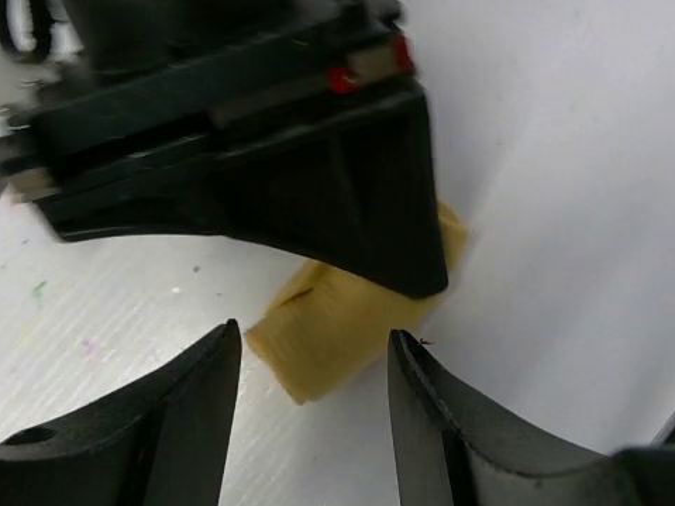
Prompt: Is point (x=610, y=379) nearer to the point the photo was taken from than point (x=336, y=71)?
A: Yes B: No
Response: B

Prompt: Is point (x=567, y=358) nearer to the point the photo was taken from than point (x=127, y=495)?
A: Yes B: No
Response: B

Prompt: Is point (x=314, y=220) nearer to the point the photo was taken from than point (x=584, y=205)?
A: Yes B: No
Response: A

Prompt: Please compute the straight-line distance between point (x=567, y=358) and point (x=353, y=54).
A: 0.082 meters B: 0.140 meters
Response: B

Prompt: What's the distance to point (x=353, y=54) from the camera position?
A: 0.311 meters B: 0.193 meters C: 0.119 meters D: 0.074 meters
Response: C

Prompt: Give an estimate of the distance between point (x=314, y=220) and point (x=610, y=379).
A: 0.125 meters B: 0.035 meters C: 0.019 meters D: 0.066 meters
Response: A

